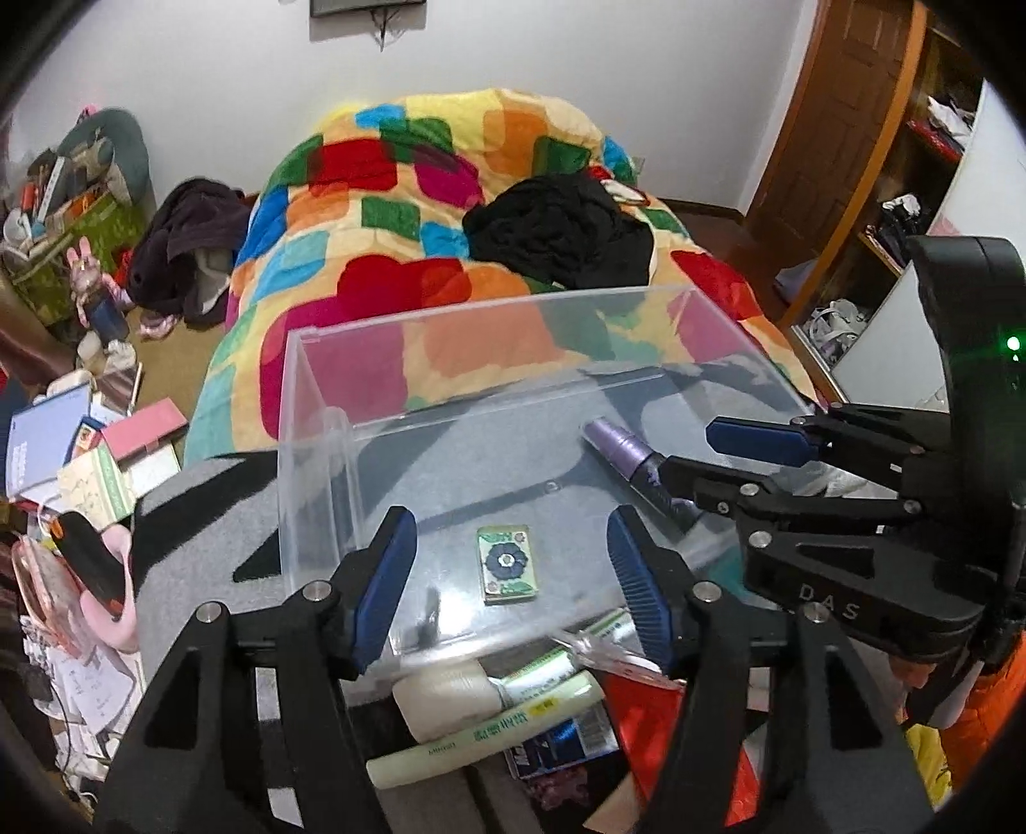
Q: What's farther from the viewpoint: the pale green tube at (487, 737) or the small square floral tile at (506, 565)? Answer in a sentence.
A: As for the pale green tube at (487, 737) and the small square floral tile at (506, 565), the farther away is the small square floral tile.
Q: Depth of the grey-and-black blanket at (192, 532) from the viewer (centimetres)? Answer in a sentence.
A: The grey-and-black blanket at (192, 532) sits 17.2 centimetres from the camera.
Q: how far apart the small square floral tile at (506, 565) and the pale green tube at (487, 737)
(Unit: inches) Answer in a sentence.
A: As the crow flies, the small square floral tile at (506, 565) to the pale green tube at (487, 737) is 3.2 inches.
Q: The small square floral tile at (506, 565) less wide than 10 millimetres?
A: No.
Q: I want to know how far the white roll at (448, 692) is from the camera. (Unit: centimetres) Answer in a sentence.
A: The white roll at (448, 692) sits 11.6 centimetres from the camera.
